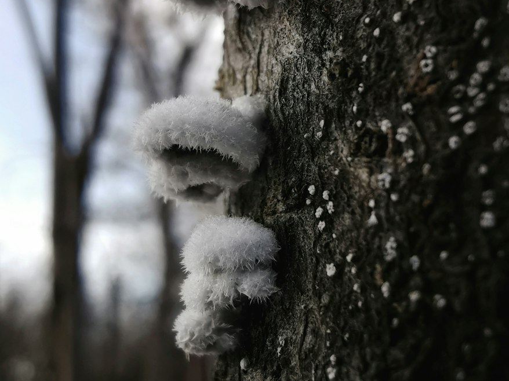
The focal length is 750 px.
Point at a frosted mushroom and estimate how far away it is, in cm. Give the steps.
Position in the image: (198, 146)
Endpoints: (134, 145), (263, 148)
Size in pixels = sqrt((263 - 134)^2 + (148 - 145)^2) = 129 px
Physical size ≈ 1.9 cm
Depth = focal length * physical size / size in pixels = 750 * 1.9 / 129 = 11.0 cm
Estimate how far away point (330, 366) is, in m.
0.093
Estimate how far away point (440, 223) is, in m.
0.086
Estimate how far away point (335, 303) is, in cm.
9.5
